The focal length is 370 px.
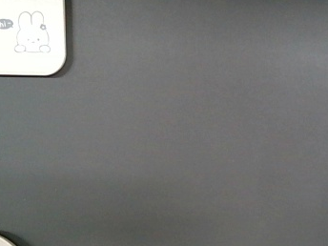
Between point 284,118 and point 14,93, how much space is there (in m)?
0.431

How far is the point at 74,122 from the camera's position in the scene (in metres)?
0.613

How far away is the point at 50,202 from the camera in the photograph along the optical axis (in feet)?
2.084

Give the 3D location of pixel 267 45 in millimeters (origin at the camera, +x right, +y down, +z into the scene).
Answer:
(153, -115, 536)

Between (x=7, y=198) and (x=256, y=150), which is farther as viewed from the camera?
(x=7, y=198)

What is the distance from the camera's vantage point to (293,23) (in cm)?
52.6

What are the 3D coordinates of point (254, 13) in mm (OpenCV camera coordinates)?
(133, -161, 537)

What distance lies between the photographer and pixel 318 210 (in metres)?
0.541

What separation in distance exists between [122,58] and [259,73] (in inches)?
8.27

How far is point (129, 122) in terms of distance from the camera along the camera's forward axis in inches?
23.33

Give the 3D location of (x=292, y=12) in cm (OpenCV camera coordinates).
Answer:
(18.7, -16.1, 52.5)

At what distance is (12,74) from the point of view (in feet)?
2.060

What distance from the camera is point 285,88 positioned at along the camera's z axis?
21.10 inches

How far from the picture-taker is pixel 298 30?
1.721 feet

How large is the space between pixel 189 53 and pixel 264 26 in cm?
11.9

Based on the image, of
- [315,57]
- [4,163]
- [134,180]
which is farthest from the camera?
[4,163]

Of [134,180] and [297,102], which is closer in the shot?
[297,102]

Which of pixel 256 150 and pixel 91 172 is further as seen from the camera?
pixel 91 172

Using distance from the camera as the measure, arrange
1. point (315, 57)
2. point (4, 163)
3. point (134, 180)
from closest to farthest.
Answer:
point (315, 57), point (134, 180), point (4, 163)

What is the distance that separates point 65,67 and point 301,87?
14.44 inches

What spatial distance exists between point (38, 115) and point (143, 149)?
179 mm

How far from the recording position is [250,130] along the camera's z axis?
553mm

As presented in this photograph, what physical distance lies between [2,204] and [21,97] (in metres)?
0.185
